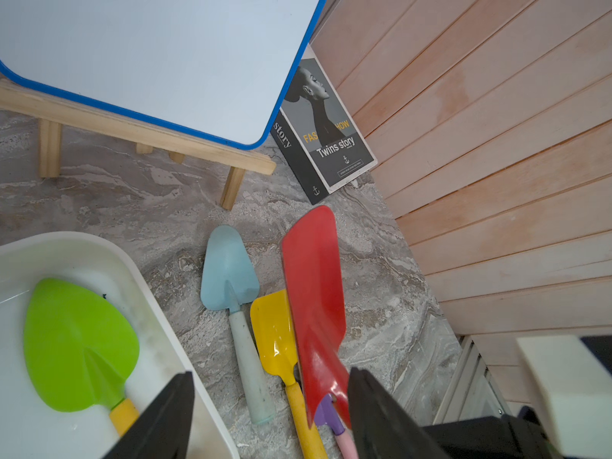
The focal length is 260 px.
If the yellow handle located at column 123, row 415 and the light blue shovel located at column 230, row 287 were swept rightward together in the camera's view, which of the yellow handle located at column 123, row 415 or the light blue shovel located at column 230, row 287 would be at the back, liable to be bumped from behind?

the yellow handle

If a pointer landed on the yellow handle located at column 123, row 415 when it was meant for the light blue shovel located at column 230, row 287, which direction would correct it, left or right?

right

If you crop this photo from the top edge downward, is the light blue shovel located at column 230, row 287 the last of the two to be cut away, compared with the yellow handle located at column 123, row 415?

no

